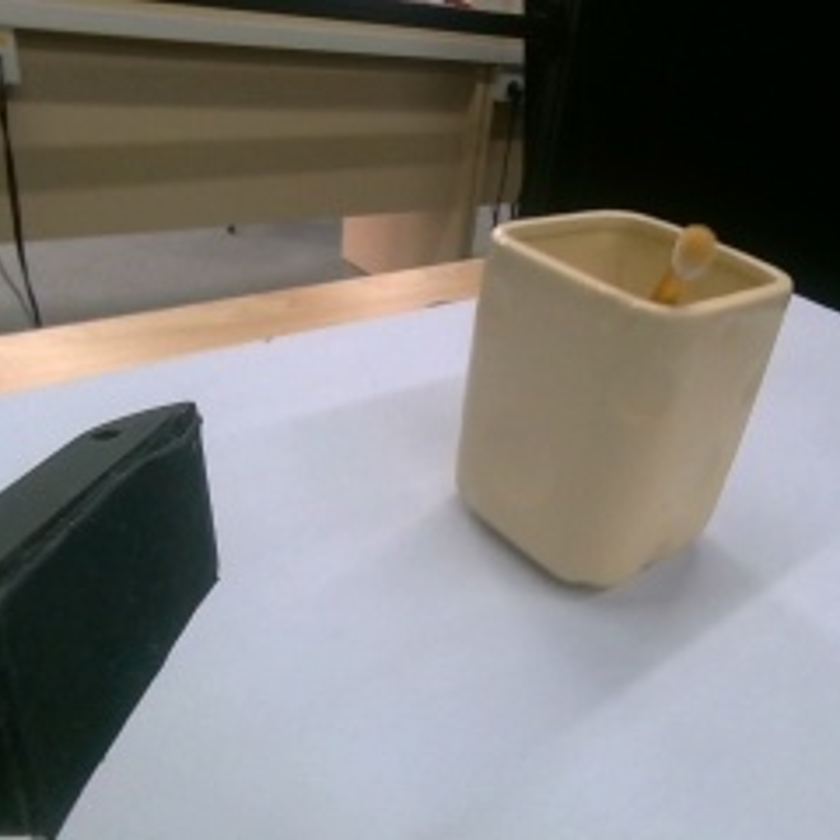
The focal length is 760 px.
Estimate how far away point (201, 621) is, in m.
0.237
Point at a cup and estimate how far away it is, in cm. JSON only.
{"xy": [607, 393], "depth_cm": 22.6}
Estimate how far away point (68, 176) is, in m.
1.347
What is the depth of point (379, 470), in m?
0.319
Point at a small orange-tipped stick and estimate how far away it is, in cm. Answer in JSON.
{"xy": [684, 264], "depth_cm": 27.0}
